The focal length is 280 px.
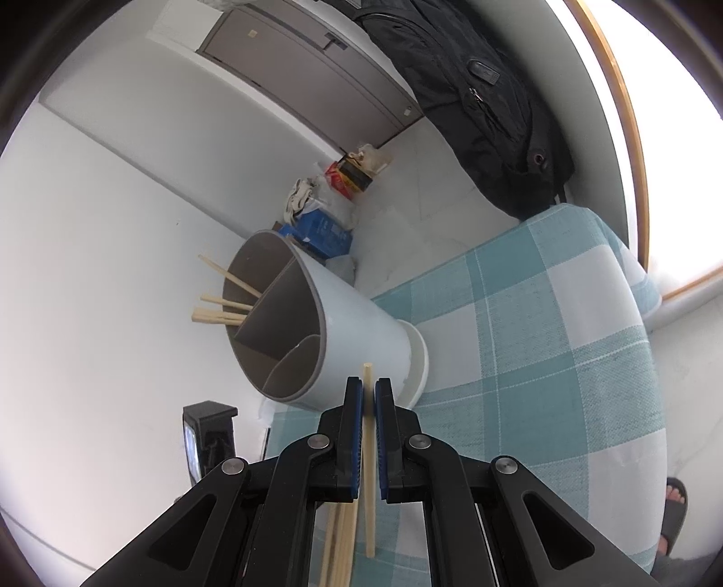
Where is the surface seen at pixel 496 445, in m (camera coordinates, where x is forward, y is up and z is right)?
(0.163, -0.091, 0.088)

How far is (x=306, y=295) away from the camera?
208 mm

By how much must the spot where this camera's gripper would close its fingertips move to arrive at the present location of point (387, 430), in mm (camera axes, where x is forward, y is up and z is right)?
(-45, -1, 5)

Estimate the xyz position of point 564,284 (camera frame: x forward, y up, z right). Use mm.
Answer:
(178, 23, 152)

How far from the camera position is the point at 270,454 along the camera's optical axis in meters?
0.352

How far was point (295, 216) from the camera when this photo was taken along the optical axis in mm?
1432

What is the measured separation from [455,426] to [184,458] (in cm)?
106.5

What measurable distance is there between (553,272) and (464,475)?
0.195 m

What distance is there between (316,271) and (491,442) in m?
0.172

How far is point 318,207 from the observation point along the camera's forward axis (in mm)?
1430

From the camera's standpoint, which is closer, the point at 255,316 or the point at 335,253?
the point at 255,316

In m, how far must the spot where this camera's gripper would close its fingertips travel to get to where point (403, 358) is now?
0.097

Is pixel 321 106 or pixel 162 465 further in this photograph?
pixel 321 106

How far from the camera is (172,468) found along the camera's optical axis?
28.23 inches

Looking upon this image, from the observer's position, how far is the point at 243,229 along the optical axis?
1.364 m

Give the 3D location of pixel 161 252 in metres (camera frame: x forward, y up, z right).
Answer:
(0.953, 0.271, -0.912)

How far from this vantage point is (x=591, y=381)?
0.436ft

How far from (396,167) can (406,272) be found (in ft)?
3.365

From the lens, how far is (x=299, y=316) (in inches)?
8.71

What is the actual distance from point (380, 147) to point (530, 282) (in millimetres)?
2418

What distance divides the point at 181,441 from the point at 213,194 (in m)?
1.242

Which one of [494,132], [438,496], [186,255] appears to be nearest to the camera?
[438,496]

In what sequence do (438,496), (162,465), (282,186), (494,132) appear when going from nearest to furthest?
(438,496)
(494,132)
(162,465)
(282,186)

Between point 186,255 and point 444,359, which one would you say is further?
point 186,255

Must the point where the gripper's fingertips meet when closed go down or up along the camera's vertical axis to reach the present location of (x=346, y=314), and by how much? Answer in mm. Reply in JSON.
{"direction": "up", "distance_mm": 36}

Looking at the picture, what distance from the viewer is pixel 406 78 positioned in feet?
0.831

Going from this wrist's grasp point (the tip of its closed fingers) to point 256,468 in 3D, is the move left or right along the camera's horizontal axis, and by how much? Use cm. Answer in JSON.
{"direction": "left", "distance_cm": 3.5}
